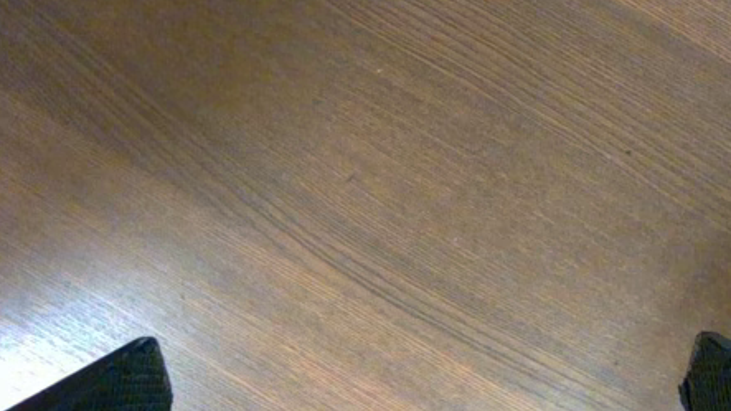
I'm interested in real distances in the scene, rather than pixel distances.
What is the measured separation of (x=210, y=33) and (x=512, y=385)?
1.106 ft

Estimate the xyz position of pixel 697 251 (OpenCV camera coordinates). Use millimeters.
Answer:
(234, 34, 354)

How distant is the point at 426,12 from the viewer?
37.8 cm

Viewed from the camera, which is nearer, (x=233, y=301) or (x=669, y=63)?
(x=669, y=63)

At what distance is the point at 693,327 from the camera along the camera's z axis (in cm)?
35.8

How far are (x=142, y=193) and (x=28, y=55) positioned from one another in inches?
5.38

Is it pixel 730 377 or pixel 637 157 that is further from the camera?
pixel 637 157

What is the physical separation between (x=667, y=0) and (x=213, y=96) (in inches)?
13.22

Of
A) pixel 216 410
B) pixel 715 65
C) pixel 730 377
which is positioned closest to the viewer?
pixel 730 377

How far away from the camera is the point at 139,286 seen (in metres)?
0.421

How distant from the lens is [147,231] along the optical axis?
16.47 inches

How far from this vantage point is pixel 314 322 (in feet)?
1.317

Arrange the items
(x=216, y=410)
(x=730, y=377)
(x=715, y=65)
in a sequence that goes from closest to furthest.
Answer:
(x=730, y=377), (x=715, y=65), (x=216, y=410)

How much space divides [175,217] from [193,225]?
0.015 metres

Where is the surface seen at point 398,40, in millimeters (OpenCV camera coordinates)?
(24, -119, 382)

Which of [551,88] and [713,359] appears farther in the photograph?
[551,88]

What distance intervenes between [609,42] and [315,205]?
0.792ft

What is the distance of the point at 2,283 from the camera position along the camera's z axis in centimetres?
43.9

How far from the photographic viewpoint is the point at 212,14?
40.3cm

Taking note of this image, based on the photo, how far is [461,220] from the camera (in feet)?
1.247

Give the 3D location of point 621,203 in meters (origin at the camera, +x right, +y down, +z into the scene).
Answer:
(0.181, -0.001, 0.361)

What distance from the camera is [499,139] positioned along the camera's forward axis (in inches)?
14.70

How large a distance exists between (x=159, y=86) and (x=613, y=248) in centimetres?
35.1
